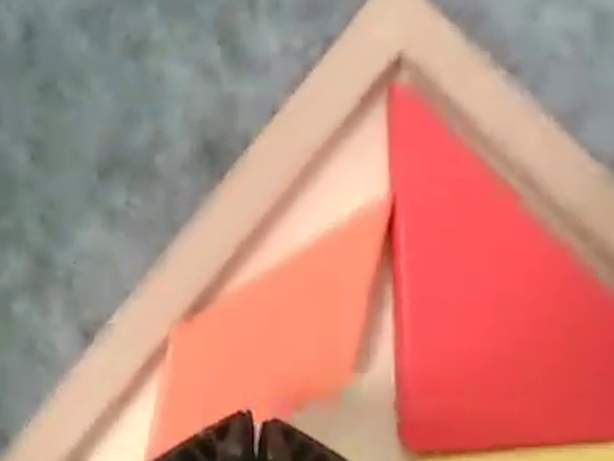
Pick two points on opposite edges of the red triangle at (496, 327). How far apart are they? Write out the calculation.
Physical span ≈ 4.6 cm
Edge pixels: (400, 425), (571, 253)
Apparent span = √((571 - 400)² + (425 - 253)²) = 243 px
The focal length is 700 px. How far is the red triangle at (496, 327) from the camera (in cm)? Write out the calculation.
Distance from the camera = focal length × physical span / apparent span = 700 × 4.6 / 243 = 13.3 cm
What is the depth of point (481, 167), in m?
0.132
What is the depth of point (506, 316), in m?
0.135
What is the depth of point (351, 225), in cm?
13.6
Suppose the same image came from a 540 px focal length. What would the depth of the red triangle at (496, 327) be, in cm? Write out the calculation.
Distance from the camera = focal length × physical span / apparent span = 540 × 4.6 / 243 = 10.2 cm
